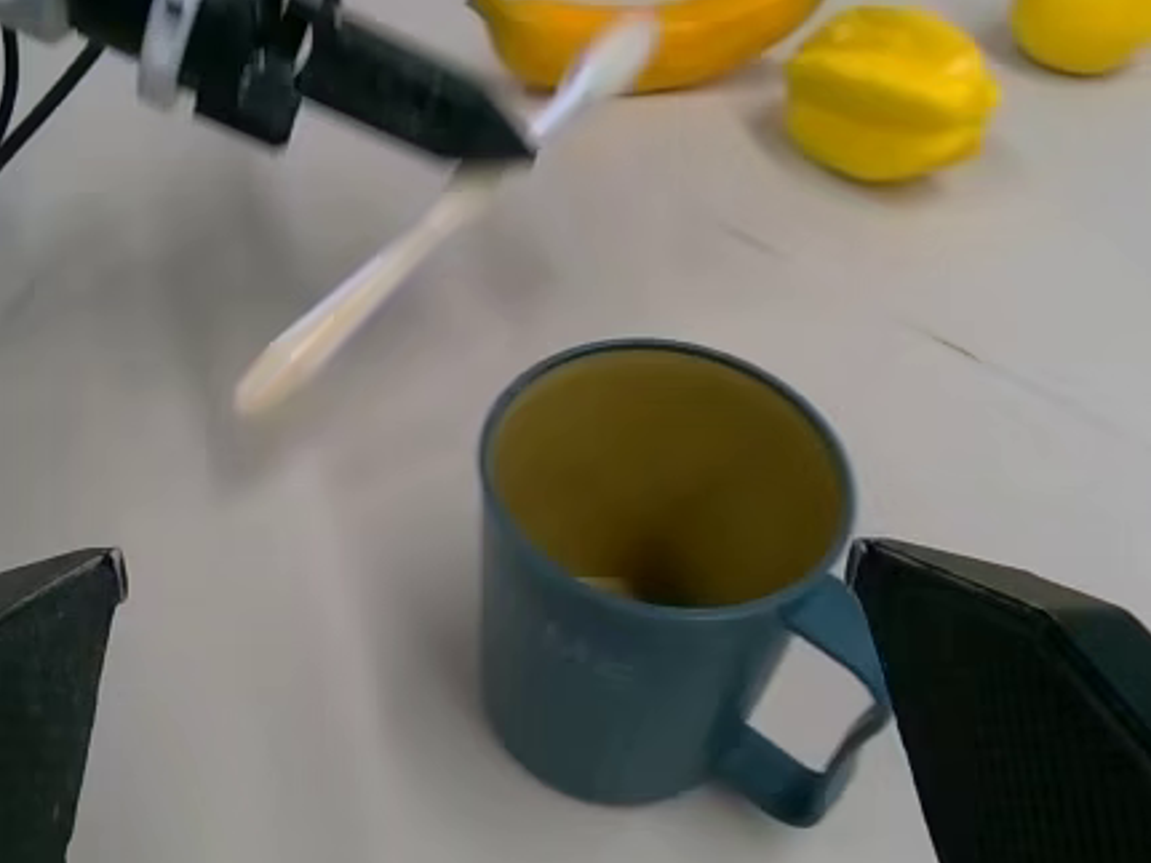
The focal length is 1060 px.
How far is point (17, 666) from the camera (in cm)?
7.8
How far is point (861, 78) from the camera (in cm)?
40.4
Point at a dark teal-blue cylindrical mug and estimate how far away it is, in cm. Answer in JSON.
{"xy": [655, 677], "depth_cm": 20.8}
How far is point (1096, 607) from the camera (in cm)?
7.5
